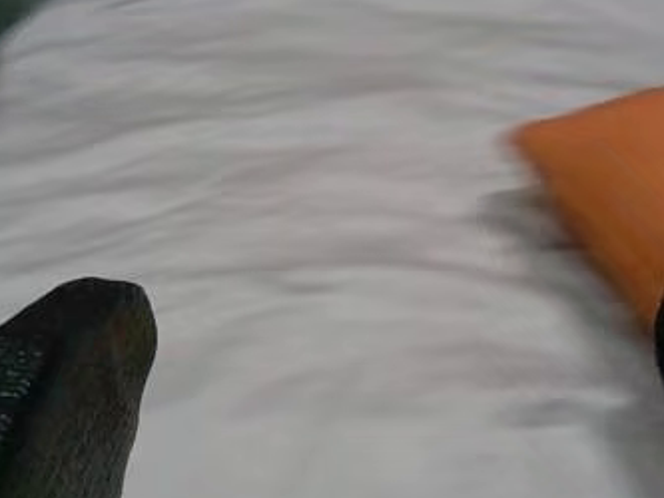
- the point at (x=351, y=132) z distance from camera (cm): 61.1
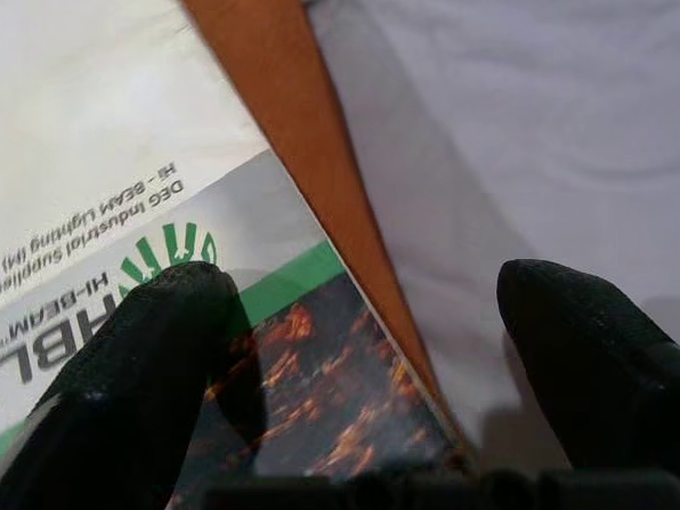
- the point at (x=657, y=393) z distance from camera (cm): 6.1
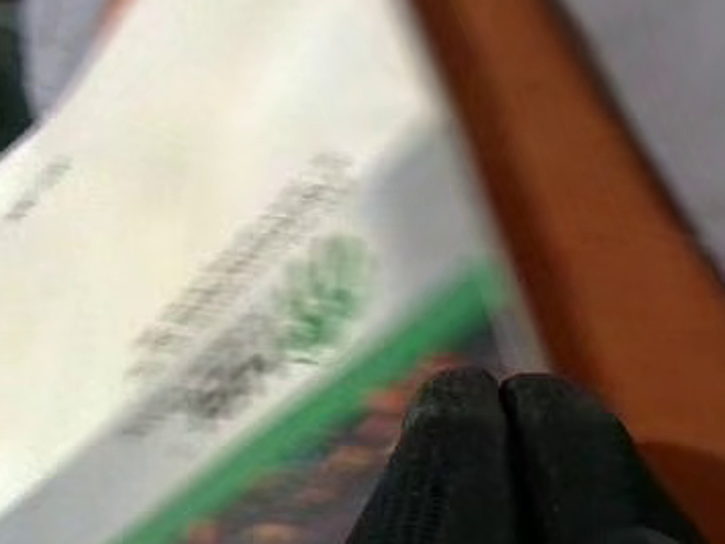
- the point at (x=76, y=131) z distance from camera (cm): 24.3
